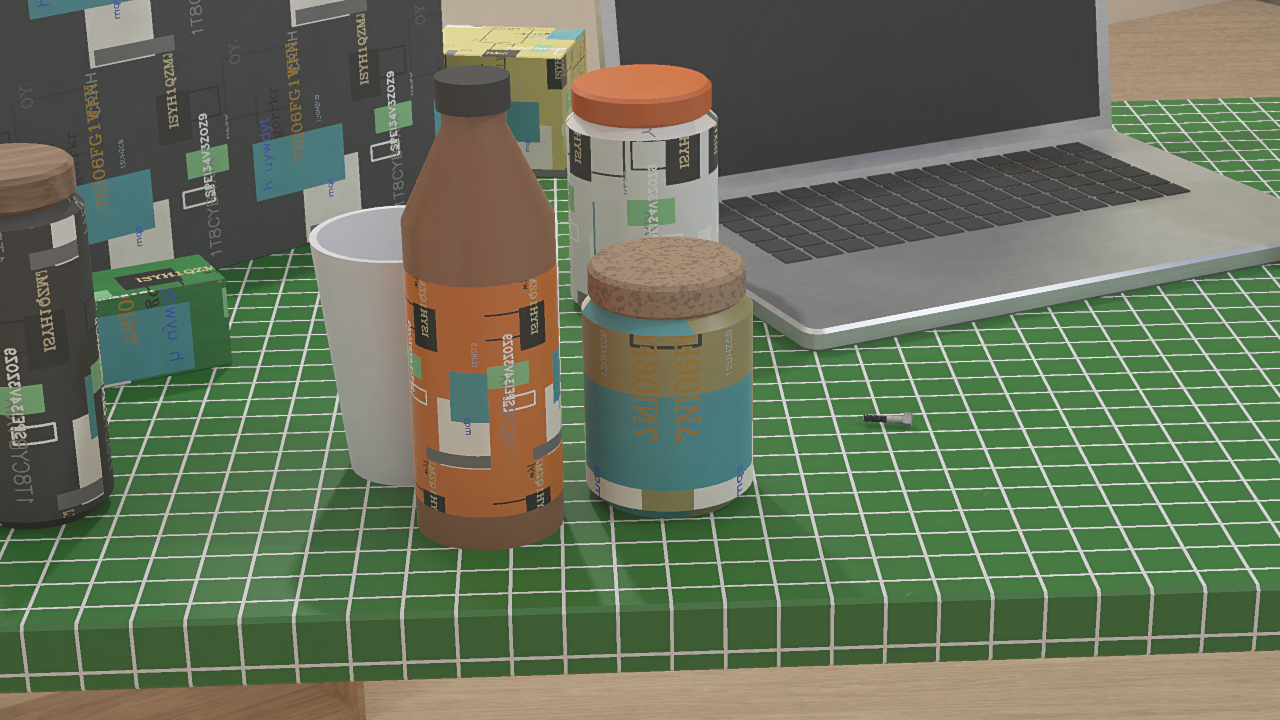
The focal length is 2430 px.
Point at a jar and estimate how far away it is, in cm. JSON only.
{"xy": [639, 160], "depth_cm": 120.0}
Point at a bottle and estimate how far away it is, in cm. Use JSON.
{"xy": [482, 327], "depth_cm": 96.1}
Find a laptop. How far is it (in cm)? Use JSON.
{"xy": [933, 161], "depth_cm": 145.1}
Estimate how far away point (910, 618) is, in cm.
95.5
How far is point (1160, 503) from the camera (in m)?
1.028
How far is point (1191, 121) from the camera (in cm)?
156.4
